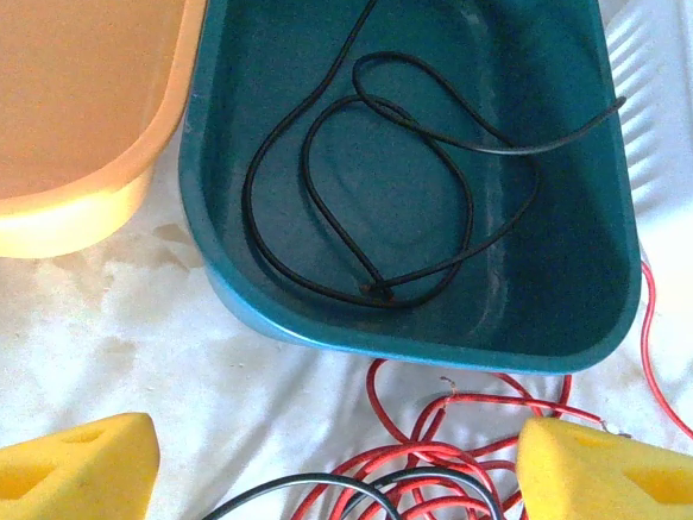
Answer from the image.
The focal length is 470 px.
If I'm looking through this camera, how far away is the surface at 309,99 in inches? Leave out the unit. 8.6
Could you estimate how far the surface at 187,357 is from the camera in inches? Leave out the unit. 6.6
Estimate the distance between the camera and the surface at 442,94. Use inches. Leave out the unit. 10.0
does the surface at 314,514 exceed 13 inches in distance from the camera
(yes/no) No
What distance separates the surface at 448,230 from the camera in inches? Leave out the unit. 8.9
